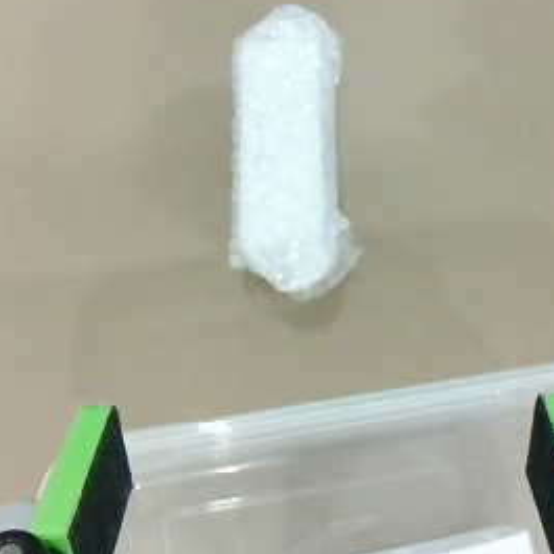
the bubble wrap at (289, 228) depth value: 41.4 cm
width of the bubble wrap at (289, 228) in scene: 5.7 cm
